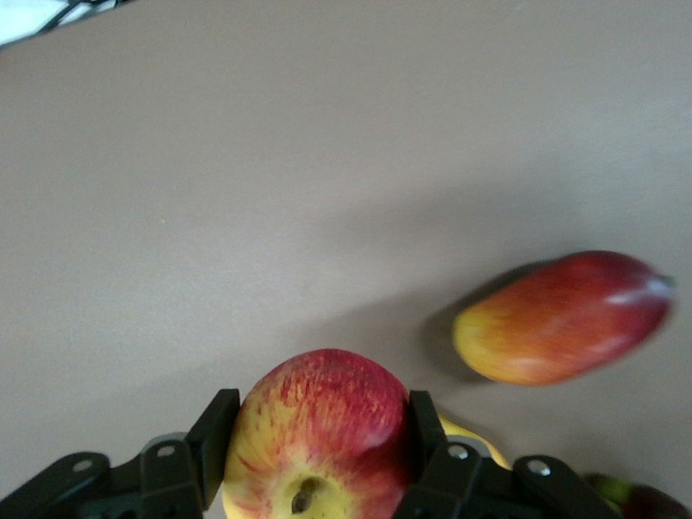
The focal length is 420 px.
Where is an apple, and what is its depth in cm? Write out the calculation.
Position in the image: (317, 433)
Opposite edges: (233, 434), (408, 434)
Apparent size = 408 - 233 = 175 px
Real size: about 5.6 cm
Distance from the camera = focal length * real size / apparent size = 420 * 5.6 / 175 = 13.4 cm
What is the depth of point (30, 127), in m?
0.285
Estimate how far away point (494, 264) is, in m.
0.278
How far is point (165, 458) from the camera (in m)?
0.109
